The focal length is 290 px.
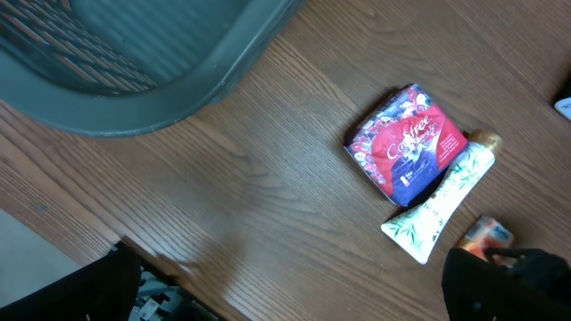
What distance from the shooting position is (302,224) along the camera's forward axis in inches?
16.82

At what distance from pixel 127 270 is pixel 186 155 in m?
0.336

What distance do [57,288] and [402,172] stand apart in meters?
0.372

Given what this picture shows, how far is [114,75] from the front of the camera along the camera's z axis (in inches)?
11.10

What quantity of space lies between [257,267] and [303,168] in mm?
158

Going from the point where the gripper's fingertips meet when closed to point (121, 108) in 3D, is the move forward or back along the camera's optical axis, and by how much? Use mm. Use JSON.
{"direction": "forward", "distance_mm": 82}

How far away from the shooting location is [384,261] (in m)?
0.445

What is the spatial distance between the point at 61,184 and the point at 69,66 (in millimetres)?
245

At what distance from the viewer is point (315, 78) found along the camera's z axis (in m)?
0.420

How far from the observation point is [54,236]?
387mm

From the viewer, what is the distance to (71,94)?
175 millimetres

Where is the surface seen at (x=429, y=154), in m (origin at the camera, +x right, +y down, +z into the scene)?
(0.188, -0.009, 0.382)

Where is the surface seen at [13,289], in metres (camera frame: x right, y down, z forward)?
(-0.364, 0.171, 0.383)

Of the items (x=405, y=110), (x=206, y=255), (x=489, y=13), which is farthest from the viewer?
(x=489, y=13)

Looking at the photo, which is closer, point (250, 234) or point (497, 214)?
point (250, 234)

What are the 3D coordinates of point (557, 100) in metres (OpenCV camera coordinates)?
(0.441, -0.100, 0.468)

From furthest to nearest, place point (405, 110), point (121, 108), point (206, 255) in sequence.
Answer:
point (206, 255), point (405, 110), point (121, 108)

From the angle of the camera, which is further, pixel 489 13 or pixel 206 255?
pixel 489 13

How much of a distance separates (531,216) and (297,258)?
0.393 metres

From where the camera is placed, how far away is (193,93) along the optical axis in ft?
0.596

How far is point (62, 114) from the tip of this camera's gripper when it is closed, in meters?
0.168

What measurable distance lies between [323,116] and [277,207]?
0.148m

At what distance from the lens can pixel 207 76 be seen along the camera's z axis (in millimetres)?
183

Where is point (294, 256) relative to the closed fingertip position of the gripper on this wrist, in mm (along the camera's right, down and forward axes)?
(12, 107, 333)

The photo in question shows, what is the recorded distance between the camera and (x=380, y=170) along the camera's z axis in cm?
37.5

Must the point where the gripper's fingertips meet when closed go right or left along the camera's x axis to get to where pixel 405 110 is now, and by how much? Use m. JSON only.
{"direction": "right", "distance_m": 0.156}
